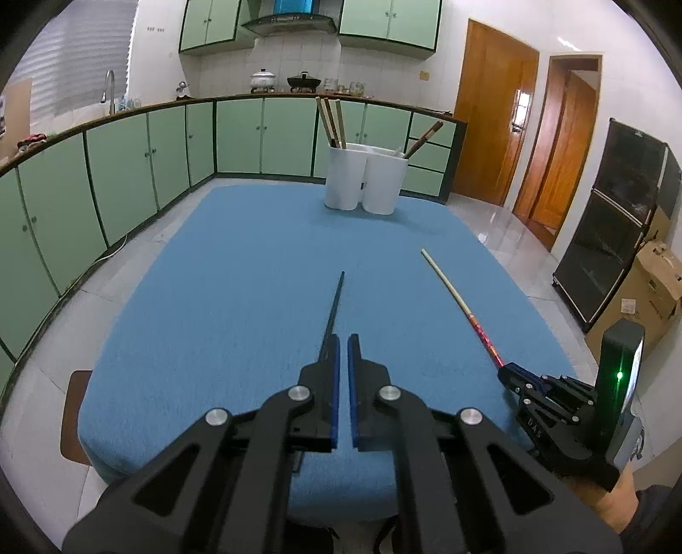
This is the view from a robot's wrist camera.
How much more distant than point <490, 243> is point <432, 168>?
a) 1.6 ft
b) 0.9 ft
b) 0.9 ft
Report the depth value at point <275, 357>.
a) 0.7 ft
b) 1.4 ft
a) 0.7 ft
Quick check: how far is point <490, 243> from point <382, 471>?
a) 2.9 ft
b) 6.3 ft
b) 6.3 ft
What is the distance between point <504, 106> and point <432, 168>, measured point to point?
a) 2.3 ft
b) 7.7 ft
c) 4.2 ft
d) 1.3 ft
c) 4.2 ft
Could you check which is nearer to the camera, point <504, 106> or point <382, 471>?
a) point <382, 471>
b) point <504, 106>
a) point <382, 471>
Can you tell how far point <213, 115> is from the camera?
a) 29.2 ft
b) 9.9 ft
c) 5.7 ft
d) 17.0 ft
c) 5.7 ft
Find the depth of point <182, 306>.
a) 0.2 ft
b) 0.3 ft
c) 0.5 ft
d) 0.8 ft
d) 0.8 ft
